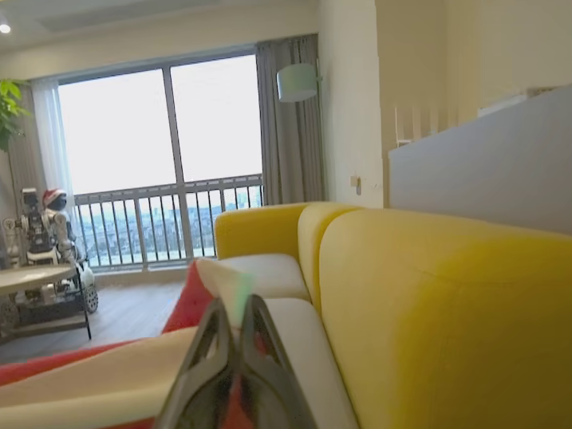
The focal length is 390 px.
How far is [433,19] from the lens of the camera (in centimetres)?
175.8

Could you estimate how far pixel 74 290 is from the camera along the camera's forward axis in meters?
2.829

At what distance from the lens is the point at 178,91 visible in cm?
391.6

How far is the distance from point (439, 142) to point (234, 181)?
2.823 m

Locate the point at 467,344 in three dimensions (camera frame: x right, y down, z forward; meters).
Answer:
(0.197, 0.143, 0.439)

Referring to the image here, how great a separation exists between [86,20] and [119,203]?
1.627m

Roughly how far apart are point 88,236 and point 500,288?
415.6 cm

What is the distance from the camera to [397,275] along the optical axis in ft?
2.029

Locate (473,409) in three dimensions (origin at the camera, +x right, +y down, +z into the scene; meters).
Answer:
(0.206, 0.214, 0.432)

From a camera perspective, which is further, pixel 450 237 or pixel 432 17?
pixel 432 17

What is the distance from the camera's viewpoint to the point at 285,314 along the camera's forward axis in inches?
51.54

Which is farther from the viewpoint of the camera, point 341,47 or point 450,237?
point 341,47

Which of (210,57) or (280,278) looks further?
(210,57)

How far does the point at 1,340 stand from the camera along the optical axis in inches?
79.01

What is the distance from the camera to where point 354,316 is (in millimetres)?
876

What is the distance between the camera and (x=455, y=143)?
3.657 ft

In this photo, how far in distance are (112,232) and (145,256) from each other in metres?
0.430
